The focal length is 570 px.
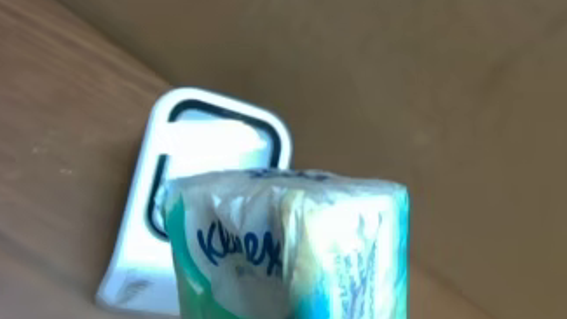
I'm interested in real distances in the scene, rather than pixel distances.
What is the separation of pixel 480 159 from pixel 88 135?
0.882 feet

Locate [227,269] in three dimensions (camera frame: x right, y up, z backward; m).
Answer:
(-0.010, -0.021, -0.111)

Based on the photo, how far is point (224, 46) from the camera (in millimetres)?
406

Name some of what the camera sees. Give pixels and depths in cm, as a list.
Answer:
- close green-and-white tissue packet (290, 286): 9.6 cm
- white scanner (143, 241): 31.5 cm

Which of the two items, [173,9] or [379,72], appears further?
[173,9]

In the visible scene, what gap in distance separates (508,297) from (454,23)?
25.2 cm

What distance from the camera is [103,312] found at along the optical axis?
35.0cm

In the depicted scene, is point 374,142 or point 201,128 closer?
point 201,128

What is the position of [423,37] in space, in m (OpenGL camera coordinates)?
(0.084, 0.073, -0.331)

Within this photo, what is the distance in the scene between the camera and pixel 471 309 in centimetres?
47.0

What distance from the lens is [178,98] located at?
334mm

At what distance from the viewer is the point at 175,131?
1.088 ft

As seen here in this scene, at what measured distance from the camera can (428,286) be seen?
1.516 ft

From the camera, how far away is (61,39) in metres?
0.431

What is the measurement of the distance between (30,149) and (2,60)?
2.76 inches

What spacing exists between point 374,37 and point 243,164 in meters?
0.112

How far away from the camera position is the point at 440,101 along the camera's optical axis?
356 mm
